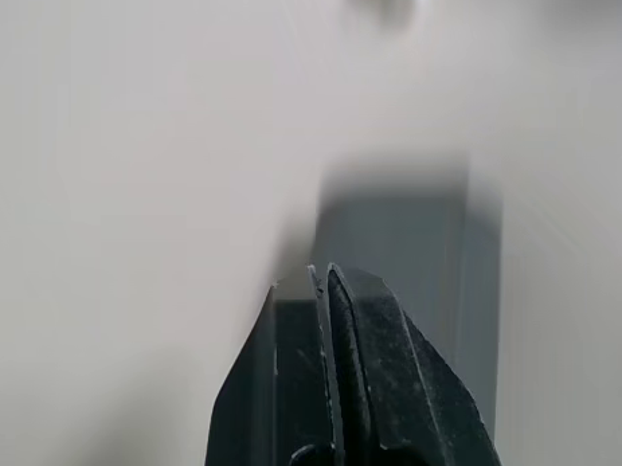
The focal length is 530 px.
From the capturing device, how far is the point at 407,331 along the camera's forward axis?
0.235 feet

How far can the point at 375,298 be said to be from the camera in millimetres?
76

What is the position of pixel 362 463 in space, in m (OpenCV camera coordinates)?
(0.006, 0.027, 0.062)

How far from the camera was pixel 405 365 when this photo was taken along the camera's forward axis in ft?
0.217

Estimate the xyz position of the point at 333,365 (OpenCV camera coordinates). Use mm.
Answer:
(3, 18, 72)

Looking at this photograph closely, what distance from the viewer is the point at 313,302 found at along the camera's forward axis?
76 millimetres

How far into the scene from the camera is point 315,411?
6.1 cm

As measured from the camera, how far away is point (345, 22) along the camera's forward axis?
0.962ft

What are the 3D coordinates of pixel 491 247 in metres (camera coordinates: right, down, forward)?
(0.064, 0.005, 0.194)

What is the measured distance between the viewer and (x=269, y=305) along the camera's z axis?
7.6 centimetres

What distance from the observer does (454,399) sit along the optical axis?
0.064 metres

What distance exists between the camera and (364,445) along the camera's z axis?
0.201 ft
